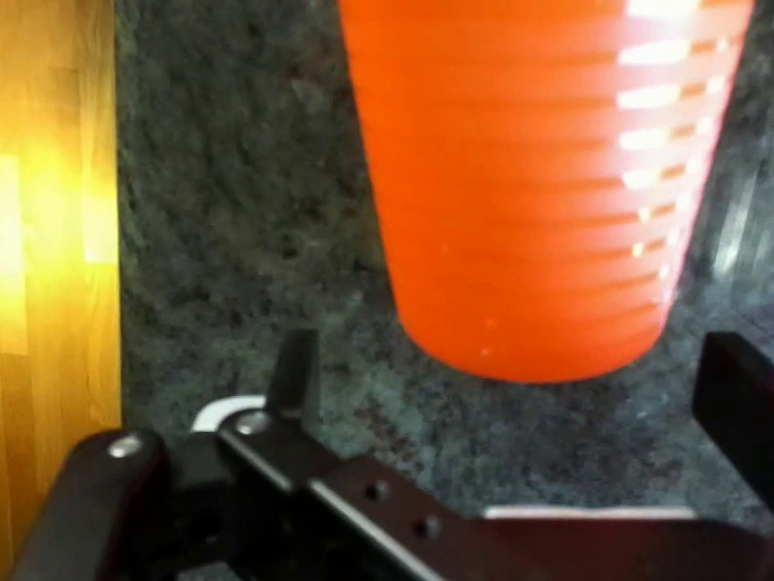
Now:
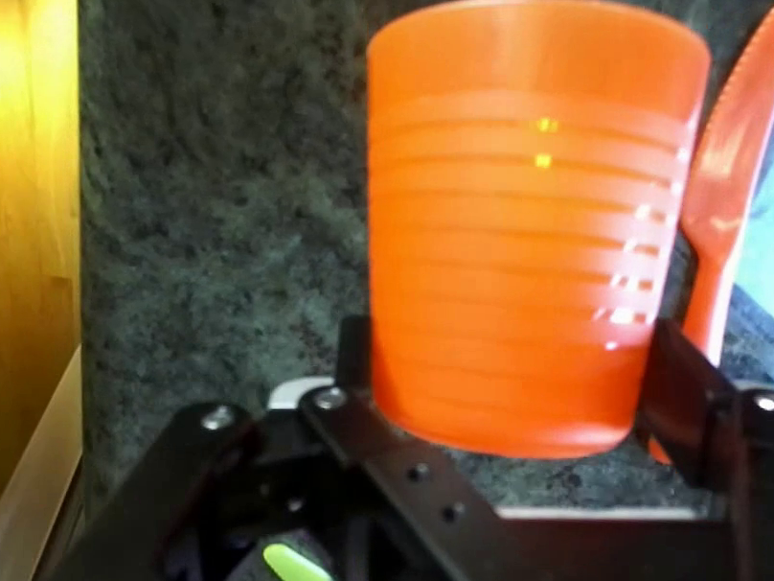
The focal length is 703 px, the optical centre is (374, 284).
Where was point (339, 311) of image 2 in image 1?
[414, 388]
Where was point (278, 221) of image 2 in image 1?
[334, 276]
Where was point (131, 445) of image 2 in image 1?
hidden
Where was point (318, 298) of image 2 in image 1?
[387, 373]
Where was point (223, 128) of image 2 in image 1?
[267, 166]
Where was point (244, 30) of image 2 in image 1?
[285, 50]
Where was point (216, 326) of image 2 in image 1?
hidden
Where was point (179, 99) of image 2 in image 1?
[217, 135]
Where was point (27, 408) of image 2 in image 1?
hidden
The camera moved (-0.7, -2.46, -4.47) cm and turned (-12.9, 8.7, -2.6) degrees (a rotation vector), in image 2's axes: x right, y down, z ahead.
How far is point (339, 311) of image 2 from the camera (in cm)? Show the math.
Match in image 1: (414, 388)
Lens distortion: small
With the camera's turn undone = (414, 388) rotated by (12.9, -8.7, 2.6) degrees = (306, 228)
Parallax in y = 228 - 311 = -83 px
Pixels from centre = 228 - 284 = -56 px
Depth = (focal length * move down - pixels from centre * move ahead) / parallax = (703 * (-2.46) - (-56) * (-4.47)) / (-83) = (-1729.38 - 250.32) / (-83) = -1979.7 / (-83) = 23.9 cm
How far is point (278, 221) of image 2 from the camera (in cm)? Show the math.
Match in image 1: (334, 276)
Lens distortion: small
With the camera's turn undone = (334, 276) rotated by (12.9, -8.7, 2.6) degrees = (226, 108)
Parallax in y = 108 - 221 = -113 px
Pixels from centre = 108 - 284 = -176 px
Depth = (focal length * move down - pixels from centre * move ahead) / parallax = (703 * (-2.46) - (-176) * (-4.47)) / (-113) = (-1729.38 - 786.72) / (-113) = -2516.1 / (-113) = 22.3 cm
